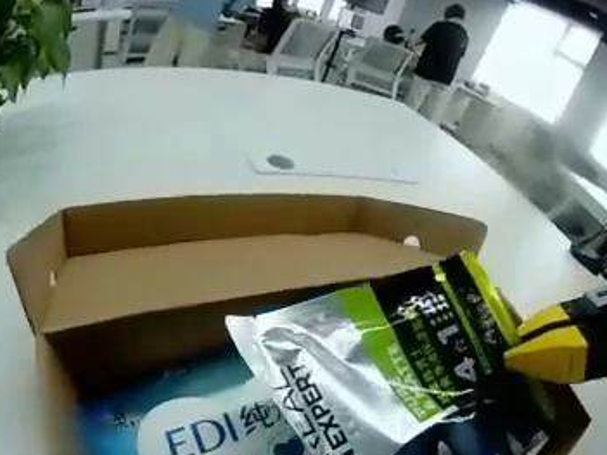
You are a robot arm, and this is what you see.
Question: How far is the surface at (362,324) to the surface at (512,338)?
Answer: roughly 9.0 cm

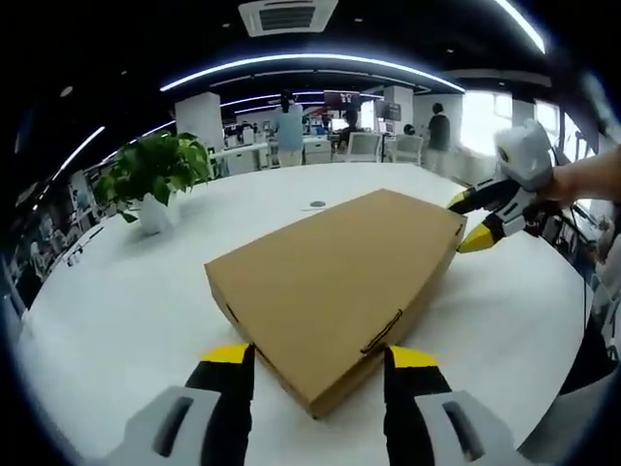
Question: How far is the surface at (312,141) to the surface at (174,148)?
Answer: roughly 263.1 cm

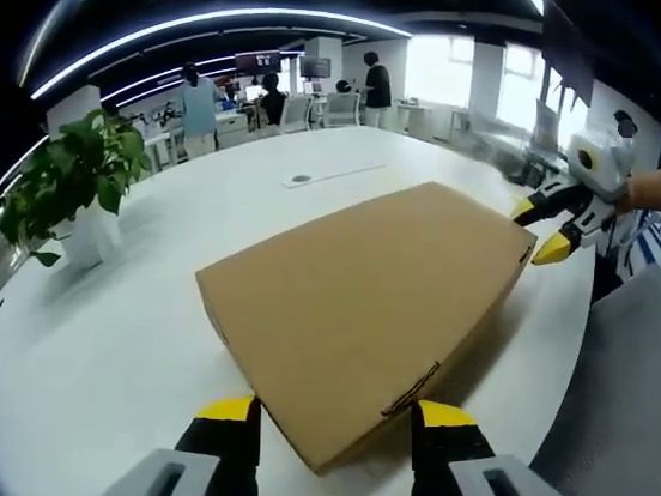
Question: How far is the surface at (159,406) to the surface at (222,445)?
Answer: roughly 17.7 cm

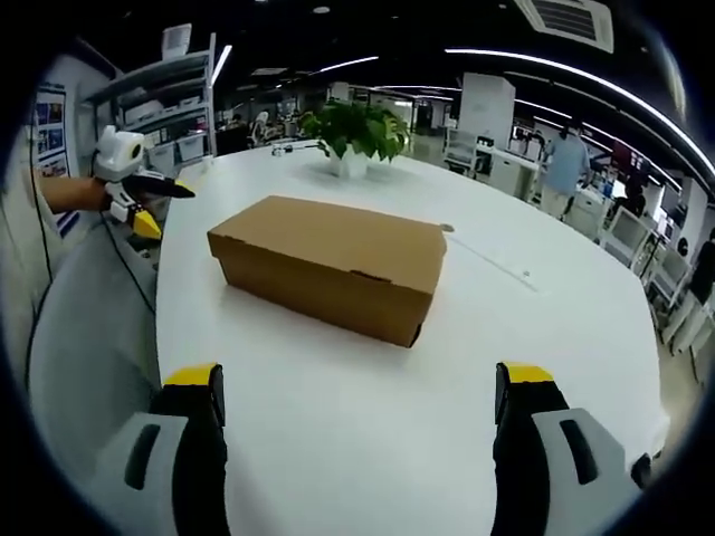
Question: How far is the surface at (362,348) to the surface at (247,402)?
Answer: roughly 14.5 cm

